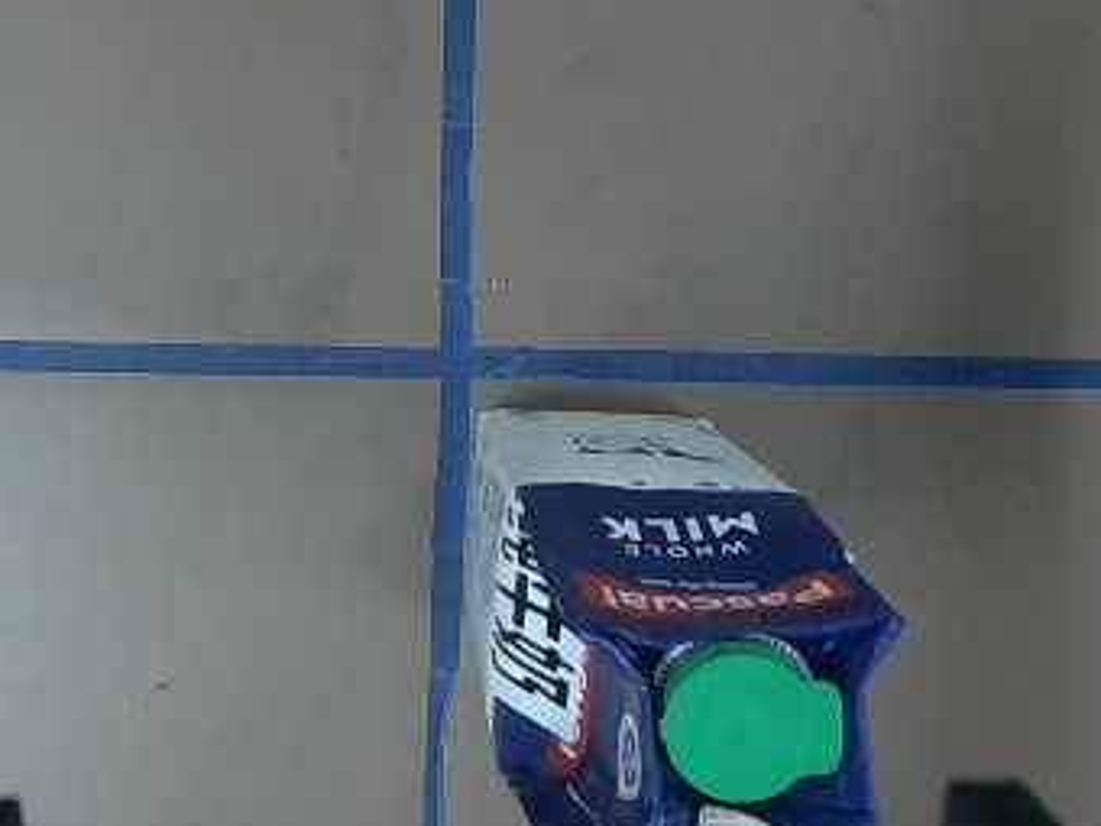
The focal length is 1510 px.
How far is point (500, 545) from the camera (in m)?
0.418
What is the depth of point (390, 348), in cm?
48.2
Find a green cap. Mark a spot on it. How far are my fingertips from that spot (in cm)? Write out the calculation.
Where the fingertips would meet: pixel (473, 821), depth ≈ 16.0 cm
Green cap: pixel (749, 723), depth ≈ 29.7 cm
Forward = object depth - fingertip depth = 29.7 - 16.0 = 13.7 cm
Right of the fingertips ≈ 6.4 cm
Down from the fingertips ≈ 3.0 cm
Distance = √(forward² + right² + down²) = √(13.7² + 6.4² + 3.0²) = 15.4 cm
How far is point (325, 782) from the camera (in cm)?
49.7
